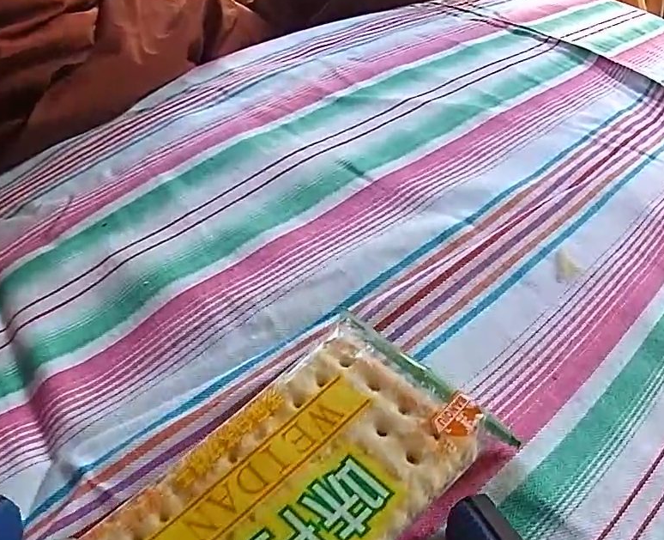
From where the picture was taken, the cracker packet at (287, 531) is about 0.10 m away.
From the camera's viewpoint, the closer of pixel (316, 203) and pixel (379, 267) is pixel (379, 267).
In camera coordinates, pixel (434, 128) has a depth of 0.24 m.
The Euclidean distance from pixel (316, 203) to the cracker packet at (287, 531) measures 0.13 m.
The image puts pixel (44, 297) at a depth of 0.17 m.
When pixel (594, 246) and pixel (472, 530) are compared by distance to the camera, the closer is pixel (472, 530).
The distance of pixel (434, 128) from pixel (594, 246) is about 0.09 m.
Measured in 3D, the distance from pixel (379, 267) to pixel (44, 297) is 0.12 m.
